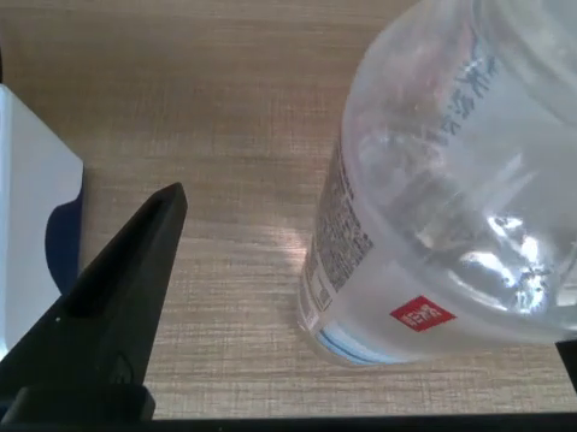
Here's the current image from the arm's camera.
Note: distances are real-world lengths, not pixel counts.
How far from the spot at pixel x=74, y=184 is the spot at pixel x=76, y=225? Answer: 0.020 m
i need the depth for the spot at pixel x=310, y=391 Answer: 0.178 m
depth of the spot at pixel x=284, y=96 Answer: 0.243 m
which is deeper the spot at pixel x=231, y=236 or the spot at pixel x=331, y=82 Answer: The spot at pixel x=331, y=82
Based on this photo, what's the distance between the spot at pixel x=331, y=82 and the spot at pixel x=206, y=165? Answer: 0.098 m
